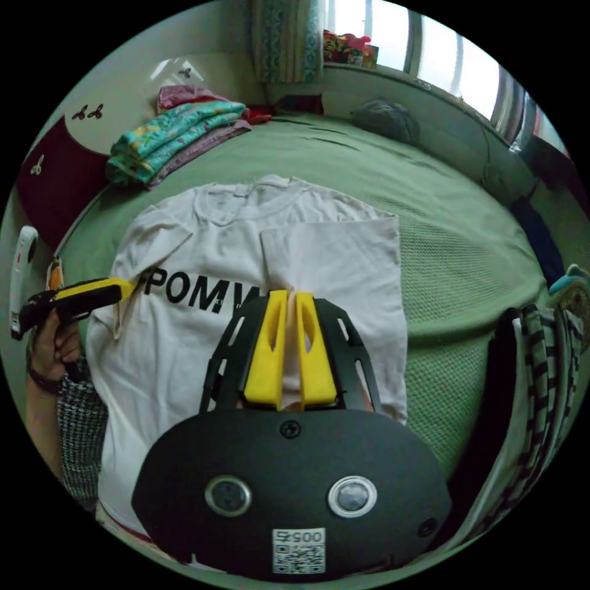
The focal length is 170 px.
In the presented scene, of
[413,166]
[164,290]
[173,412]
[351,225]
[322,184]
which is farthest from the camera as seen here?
[413,166]

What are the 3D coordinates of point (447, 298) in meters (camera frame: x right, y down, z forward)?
(0.212, -0.001, 0.188)

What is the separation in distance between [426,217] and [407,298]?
20.2cm

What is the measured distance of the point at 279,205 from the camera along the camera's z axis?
9.25 inches

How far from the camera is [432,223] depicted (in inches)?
9.69

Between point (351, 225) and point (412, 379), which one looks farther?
point (351, 225)

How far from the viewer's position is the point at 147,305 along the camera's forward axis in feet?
0.595

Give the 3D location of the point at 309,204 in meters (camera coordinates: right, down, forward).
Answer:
(0.020, -0.144, 0.240)

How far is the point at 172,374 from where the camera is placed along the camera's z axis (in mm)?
153

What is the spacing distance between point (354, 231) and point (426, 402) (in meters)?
0.231

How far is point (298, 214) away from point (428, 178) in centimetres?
52.0

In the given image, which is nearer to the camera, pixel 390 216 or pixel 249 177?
pixel 390 216

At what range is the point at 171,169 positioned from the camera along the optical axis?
354 millimetres

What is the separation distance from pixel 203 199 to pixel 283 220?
0.529 ft

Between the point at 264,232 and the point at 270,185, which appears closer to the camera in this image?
the point at 264,232

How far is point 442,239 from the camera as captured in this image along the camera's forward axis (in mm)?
229

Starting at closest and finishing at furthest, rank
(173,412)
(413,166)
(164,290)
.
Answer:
(173,412), (164,290), (413,166)

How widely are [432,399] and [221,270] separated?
0.952 ft

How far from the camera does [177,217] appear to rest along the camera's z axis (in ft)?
0.756

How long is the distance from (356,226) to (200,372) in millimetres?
265

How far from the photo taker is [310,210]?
23.5 centimetres

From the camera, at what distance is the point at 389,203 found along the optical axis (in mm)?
262

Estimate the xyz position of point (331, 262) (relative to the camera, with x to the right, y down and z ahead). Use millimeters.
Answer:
(42, -44, 198)
